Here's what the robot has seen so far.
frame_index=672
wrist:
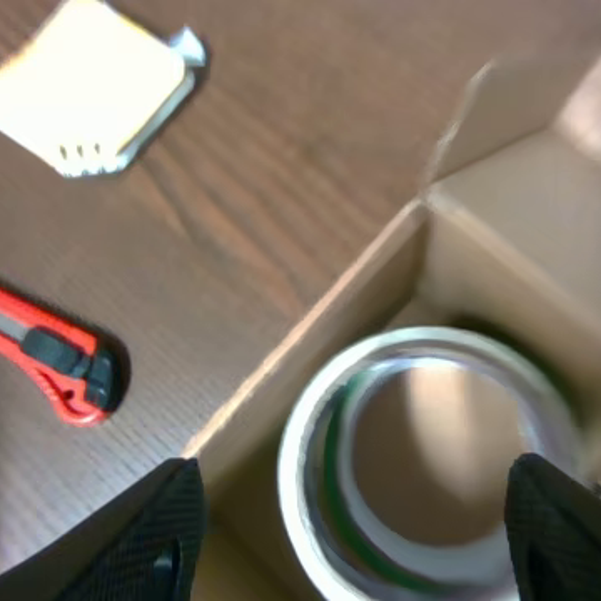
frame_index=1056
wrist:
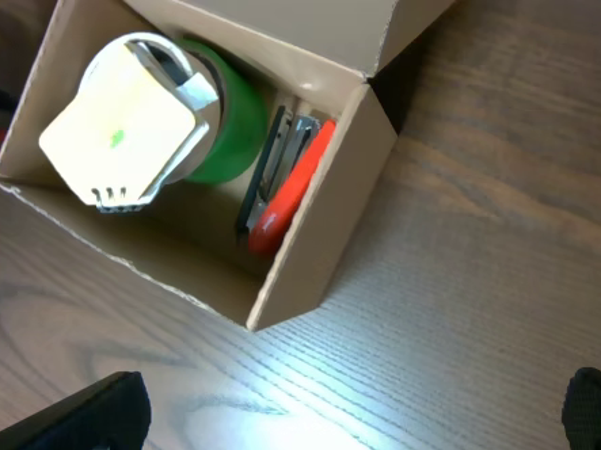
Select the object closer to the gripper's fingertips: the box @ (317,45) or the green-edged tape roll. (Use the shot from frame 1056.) The box
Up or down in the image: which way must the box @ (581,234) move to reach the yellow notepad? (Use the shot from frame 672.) Up
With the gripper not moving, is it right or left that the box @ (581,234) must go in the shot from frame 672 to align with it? Left
